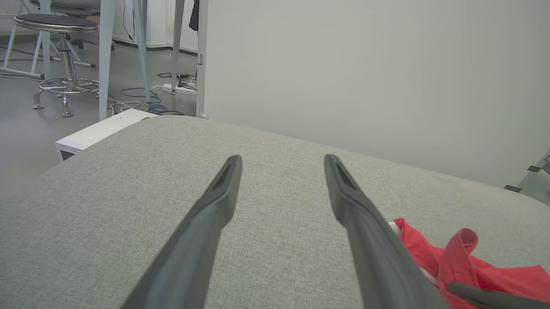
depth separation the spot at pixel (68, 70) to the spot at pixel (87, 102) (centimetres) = 18.3
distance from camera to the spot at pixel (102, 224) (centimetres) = 23.1
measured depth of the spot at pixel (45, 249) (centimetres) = 19.5
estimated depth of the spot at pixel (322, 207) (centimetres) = 31.2
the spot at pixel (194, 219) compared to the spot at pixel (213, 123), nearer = spot at pixel (194, 219)
